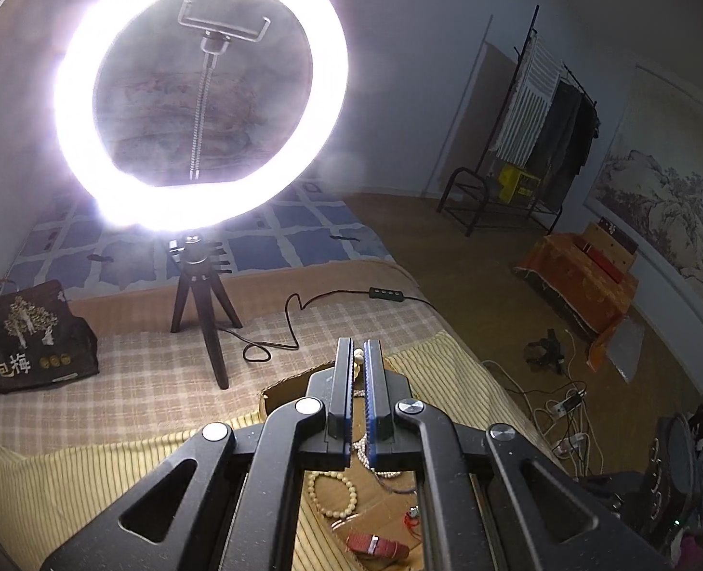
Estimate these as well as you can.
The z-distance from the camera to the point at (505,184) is 1866 millimeters.
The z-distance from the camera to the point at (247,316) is 460 millimeters.
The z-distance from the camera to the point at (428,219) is 1841 millimeters.
